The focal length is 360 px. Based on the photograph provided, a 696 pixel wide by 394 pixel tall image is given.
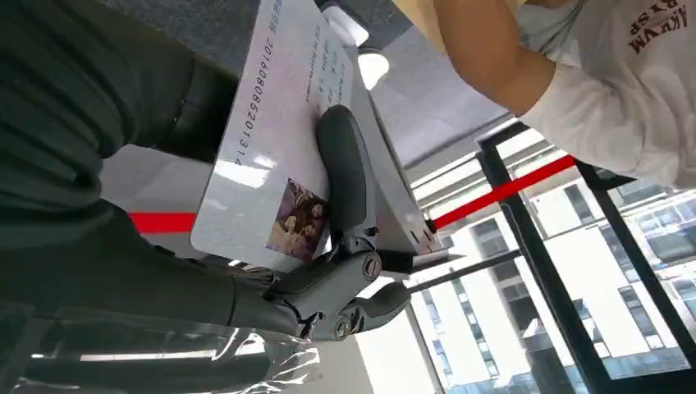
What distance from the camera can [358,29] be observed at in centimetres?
142.6

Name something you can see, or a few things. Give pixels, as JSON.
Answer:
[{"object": "ID card", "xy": [274, 139]}]

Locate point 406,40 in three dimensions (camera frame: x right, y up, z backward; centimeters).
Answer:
(26.7, 72.8, -161.6)

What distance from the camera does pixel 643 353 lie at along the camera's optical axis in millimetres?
2862

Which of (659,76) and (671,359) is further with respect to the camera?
(671,359)

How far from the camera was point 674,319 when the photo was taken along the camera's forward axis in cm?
277.4

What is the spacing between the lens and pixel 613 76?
63.5 centimetres

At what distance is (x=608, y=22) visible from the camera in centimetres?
67.0

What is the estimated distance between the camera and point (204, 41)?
55.15 inches

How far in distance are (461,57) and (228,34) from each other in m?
1.197

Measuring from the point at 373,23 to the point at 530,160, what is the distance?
261.4 centimetres

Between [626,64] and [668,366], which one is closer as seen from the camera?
[626,64]

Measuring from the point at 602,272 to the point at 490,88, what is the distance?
329.5cm

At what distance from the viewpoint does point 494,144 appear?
11.494ft

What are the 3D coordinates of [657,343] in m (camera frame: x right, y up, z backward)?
(2.497, -1.161, -2.839)

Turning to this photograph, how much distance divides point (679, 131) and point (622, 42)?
0.623 feet

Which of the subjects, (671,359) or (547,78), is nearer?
(547,78)

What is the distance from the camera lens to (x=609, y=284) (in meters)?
3.022
